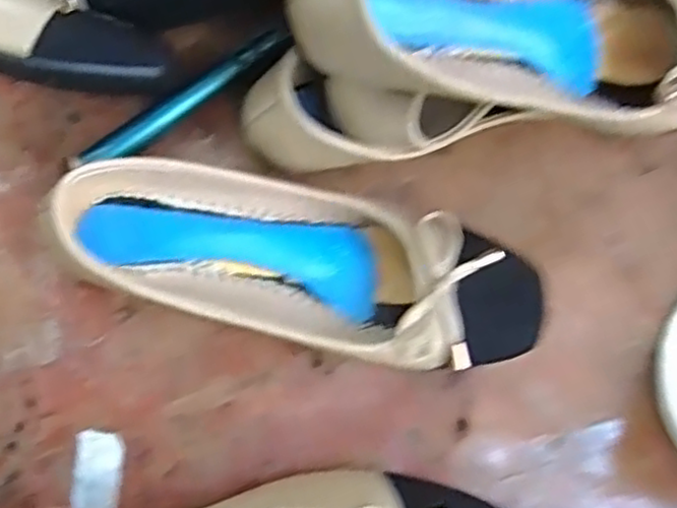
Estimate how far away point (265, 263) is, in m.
0.311
